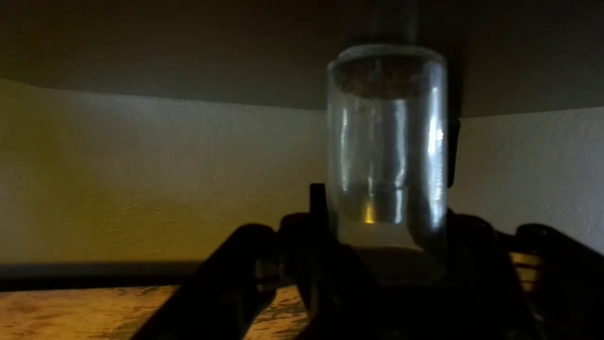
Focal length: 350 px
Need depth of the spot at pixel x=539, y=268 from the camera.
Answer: 0.112 metres
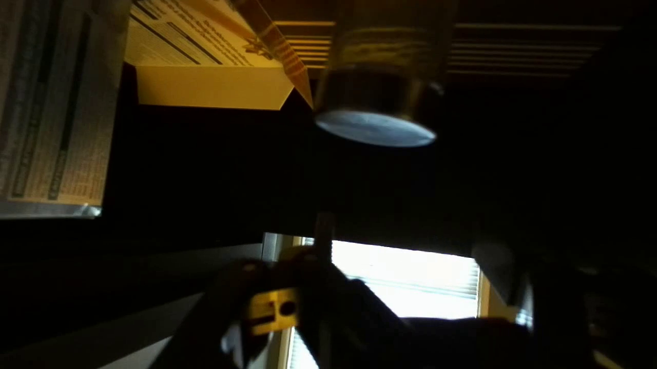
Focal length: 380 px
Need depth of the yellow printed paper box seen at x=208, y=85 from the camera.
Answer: 0.305 metres
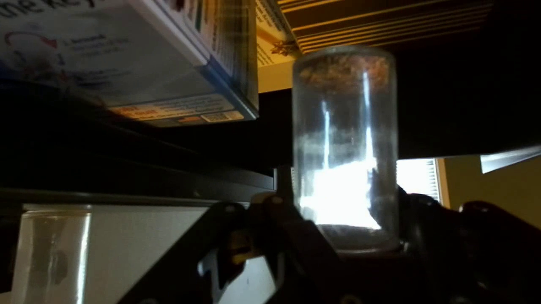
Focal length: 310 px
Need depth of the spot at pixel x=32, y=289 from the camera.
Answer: 0.203 metres
